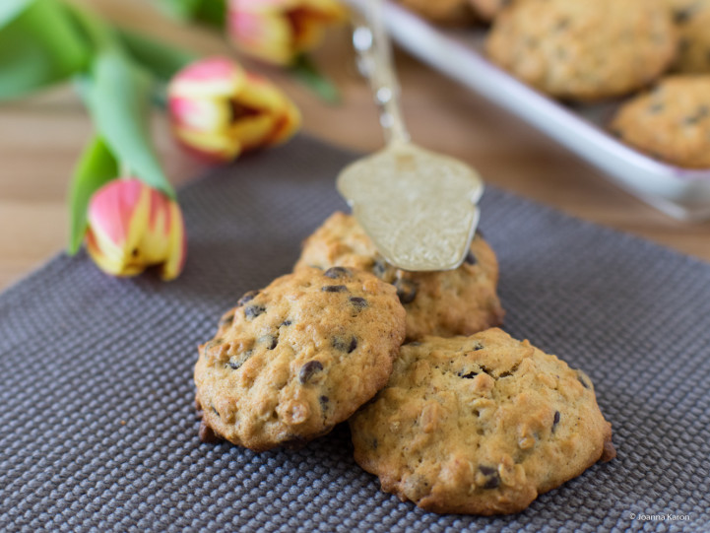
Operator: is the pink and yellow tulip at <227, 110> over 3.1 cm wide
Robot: Yep
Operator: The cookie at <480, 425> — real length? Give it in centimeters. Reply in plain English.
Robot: The maximum extent of the cookie at <480, 425> is roughly 7.5 cm.
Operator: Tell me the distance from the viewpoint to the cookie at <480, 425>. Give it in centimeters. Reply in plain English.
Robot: The range from the camera to the cookie at <480, 425> is 32.5 cm.
